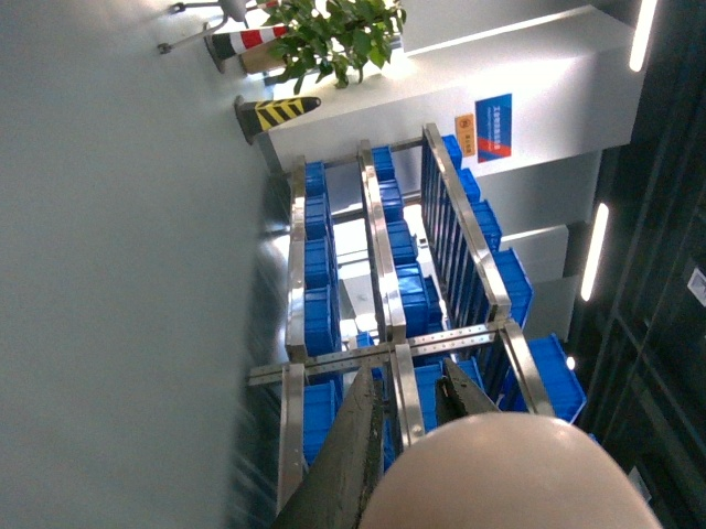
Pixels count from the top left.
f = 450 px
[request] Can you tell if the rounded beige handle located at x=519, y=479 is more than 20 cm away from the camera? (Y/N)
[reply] N
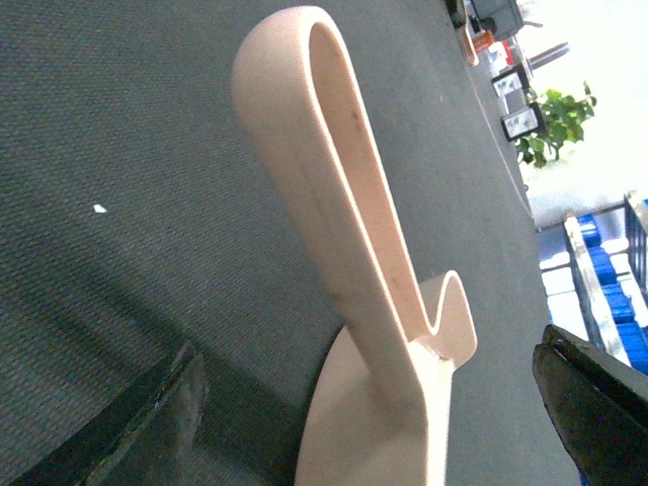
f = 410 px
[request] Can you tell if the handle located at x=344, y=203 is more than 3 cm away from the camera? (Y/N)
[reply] Y
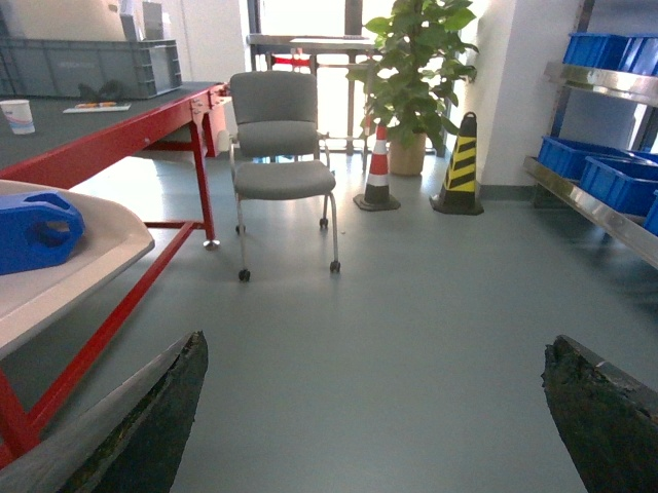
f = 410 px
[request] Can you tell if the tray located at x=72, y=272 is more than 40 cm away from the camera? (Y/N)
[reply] N
